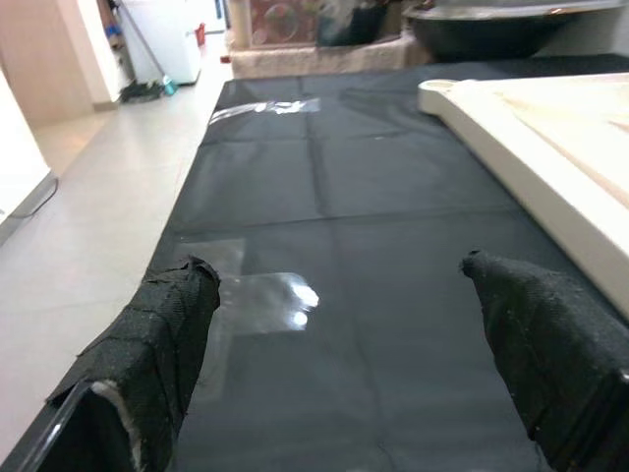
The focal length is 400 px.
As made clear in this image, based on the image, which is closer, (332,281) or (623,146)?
(332,281)

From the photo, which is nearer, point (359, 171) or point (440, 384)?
point (440, 384)

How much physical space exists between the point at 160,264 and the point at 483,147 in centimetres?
35.3

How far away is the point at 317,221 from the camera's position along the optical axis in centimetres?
35.4

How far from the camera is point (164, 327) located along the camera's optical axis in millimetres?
73

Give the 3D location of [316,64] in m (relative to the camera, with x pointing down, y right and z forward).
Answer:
(-0.496, 0.005, 1.137)

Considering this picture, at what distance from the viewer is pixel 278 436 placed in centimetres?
19.3

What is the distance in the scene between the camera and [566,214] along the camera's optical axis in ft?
0.991

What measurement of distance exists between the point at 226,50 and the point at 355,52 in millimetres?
369

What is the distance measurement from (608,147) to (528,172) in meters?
0.129

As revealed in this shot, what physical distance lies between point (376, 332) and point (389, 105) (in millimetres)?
463

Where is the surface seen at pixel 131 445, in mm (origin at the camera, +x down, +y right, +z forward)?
(34, -30, 64)

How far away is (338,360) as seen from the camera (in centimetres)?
22.9

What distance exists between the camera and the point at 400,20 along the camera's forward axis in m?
1.191

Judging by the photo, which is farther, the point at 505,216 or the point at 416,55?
the point at 416,55

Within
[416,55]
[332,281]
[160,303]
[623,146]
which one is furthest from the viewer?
[416,55]

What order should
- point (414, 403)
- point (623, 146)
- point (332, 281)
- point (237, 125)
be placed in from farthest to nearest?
point (237, 125), point (623, 146), point (332, 281), point (414, 403)

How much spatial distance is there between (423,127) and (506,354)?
1.616ft

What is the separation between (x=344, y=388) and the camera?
0.213 meters

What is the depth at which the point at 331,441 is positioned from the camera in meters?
0.190

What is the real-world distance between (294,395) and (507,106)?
1.518ft

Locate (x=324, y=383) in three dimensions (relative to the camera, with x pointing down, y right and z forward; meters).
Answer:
(0.079, 0.005, 0.216)

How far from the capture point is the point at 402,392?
0.209 m
